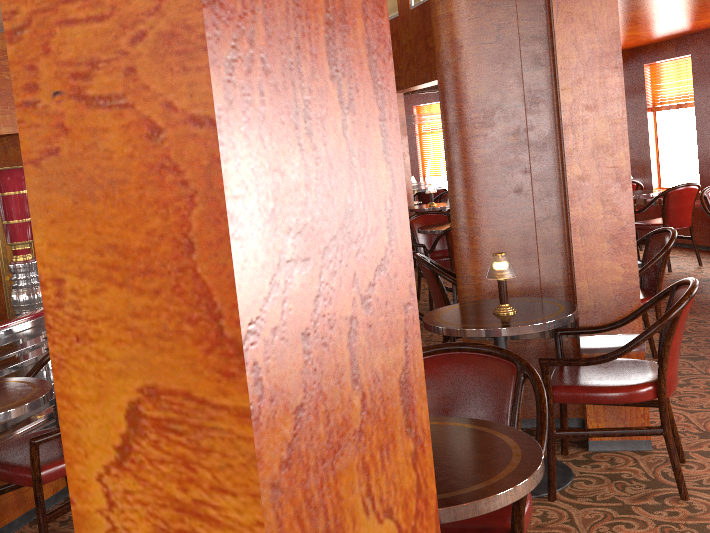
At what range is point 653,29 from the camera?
8.23 metres

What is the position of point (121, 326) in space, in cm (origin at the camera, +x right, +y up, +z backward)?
(-23, -6, -86)

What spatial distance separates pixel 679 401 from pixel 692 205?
434cm

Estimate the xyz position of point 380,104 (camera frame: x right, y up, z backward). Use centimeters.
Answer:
(3, 18, -101)

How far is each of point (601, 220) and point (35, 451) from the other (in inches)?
98.7

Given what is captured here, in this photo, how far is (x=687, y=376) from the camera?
510 cm

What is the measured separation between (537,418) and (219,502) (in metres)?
1.90

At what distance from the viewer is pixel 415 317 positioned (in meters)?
1.07

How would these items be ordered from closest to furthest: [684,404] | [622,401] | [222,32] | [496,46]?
[222,32] → [622,401] → [496,46] → [684,404]

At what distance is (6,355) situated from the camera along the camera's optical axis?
152 inches

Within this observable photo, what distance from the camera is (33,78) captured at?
870 mm

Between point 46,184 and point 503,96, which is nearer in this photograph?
point 46,184

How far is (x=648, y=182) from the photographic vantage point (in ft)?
34.0

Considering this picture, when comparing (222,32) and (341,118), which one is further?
(341,118)

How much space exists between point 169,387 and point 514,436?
1540mm

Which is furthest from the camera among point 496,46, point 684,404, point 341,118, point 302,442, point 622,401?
point 684,404

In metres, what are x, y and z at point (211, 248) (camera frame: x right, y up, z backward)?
(-0.13, 0.02, -0.78)

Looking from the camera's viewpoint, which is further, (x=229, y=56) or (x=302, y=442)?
(x=302, y=442)

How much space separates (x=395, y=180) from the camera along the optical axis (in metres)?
1.04

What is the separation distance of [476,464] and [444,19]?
2.78 meters

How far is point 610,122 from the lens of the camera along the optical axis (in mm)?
3861

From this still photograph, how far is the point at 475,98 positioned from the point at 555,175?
20.9 inches

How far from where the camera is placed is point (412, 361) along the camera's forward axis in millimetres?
1060
